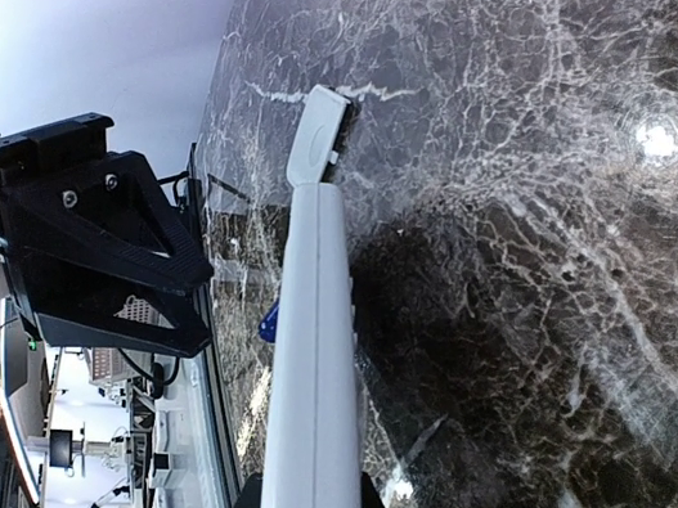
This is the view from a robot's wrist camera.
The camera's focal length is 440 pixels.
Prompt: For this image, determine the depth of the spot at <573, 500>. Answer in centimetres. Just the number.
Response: 6.7

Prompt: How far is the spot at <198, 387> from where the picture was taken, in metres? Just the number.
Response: 0.381

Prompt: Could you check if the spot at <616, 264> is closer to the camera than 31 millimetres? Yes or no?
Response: No

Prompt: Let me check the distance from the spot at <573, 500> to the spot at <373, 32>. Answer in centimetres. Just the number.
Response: 16.7

